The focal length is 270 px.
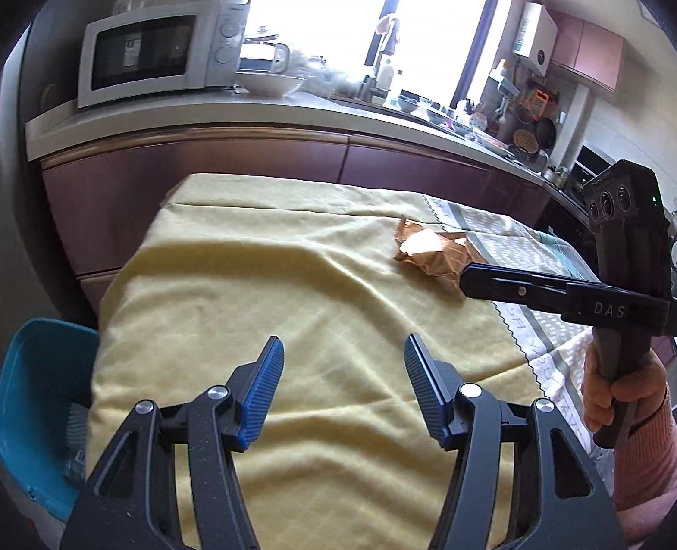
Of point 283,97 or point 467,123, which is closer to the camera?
point 283,97

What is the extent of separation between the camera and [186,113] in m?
0.361

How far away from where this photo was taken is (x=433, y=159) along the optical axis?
717 millimetres

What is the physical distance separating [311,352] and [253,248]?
0.102 meters

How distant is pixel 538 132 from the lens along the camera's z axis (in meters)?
1.370

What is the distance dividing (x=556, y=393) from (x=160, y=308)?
374mm

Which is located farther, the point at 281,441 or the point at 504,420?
the point at 281,441

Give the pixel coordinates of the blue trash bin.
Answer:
(34, 382)

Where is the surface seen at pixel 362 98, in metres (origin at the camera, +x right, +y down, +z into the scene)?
(0.099, -0.752, 0.955)

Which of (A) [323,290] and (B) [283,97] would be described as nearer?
(A) [323,290]

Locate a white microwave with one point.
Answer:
(155, 50)

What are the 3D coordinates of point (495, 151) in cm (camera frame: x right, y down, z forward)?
(77.1, -60.9, 104.3)

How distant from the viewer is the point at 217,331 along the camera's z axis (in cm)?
16.7

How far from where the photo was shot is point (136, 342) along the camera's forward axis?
0.137m

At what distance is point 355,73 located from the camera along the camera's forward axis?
86.1 centimetres

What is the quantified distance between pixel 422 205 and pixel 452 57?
152.4 centimetres

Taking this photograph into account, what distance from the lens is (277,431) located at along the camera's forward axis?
0.417 feet

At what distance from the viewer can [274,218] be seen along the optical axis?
0.917 feet

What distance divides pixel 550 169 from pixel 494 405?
2.148 metres

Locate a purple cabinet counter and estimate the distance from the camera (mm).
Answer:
(297, 158), 543 mm
